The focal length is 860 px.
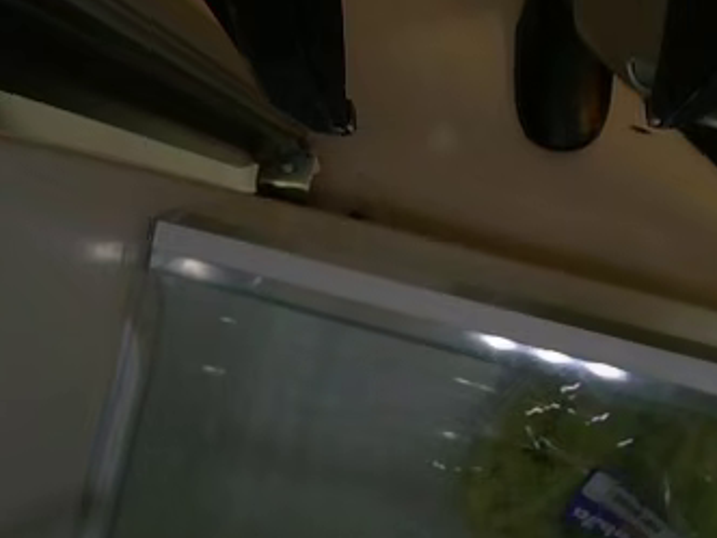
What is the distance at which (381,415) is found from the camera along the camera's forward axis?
502mm

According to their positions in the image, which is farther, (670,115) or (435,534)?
(435,534)

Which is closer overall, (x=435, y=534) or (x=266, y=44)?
(x=266, y=44)

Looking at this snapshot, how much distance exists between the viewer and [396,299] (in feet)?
1.06

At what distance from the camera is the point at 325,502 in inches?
19.96

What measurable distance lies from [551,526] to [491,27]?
0.37 meters

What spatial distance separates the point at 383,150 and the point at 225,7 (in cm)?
57.7

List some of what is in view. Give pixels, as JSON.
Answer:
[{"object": "glass shelf", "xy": [383, 398]}]

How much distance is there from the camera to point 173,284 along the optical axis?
1.205ft

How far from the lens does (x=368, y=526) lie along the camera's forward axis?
0.51m

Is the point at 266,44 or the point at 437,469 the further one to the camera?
the point at 437,469

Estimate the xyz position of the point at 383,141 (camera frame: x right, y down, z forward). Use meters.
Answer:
(0.020, -0.099, 0.658)

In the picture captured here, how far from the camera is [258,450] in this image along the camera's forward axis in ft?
1.65

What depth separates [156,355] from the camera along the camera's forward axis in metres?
0.39

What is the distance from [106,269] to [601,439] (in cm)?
28.4

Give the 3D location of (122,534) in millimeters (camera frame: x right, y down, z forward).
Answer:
(-110, 124, 418)

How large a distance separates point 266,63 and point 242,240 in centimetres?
24.9

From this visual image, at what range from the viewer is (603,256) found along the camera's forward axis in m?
0.64
